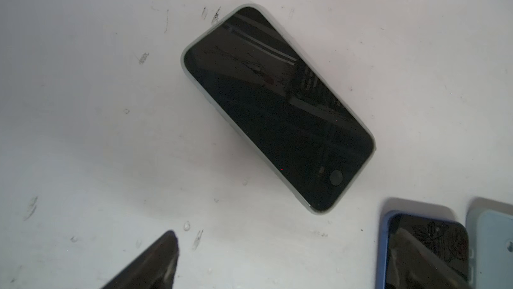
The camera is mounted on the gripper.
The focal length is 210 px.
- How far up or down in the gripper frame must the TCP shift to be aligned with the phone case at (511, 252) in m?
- Down by 0.089 metres.
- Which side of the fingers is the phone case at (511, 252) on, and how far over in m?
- Right by 0.195 metres.
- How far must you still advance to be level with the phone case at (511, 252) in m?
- 0.052 metres.
